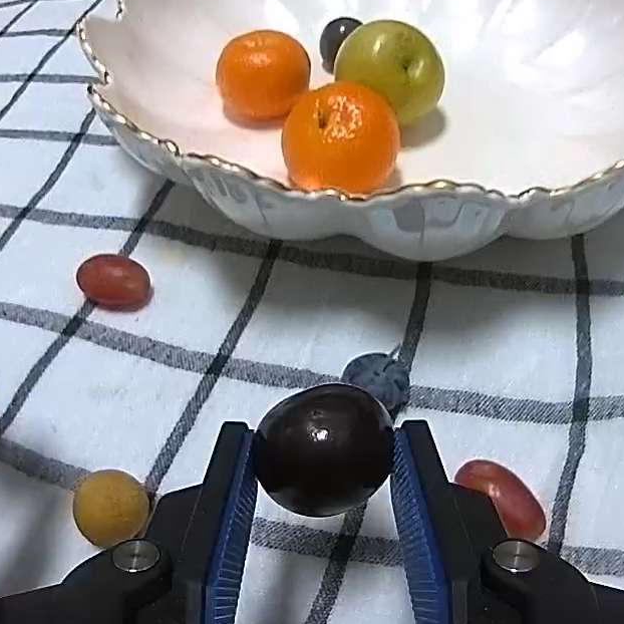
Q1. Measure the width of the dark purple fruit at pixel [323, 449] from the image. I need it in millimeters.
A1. 26 mm.

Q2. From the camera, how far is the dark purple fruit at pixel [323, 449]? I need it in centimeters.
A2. 10.8 cm.

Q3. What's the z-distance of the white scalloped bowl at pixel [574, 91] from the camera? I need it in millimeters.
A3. 289 mm.

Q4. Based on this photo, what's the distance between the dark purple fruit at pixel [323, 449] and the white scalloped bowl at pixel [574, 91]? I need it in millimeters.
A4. 255 mm.

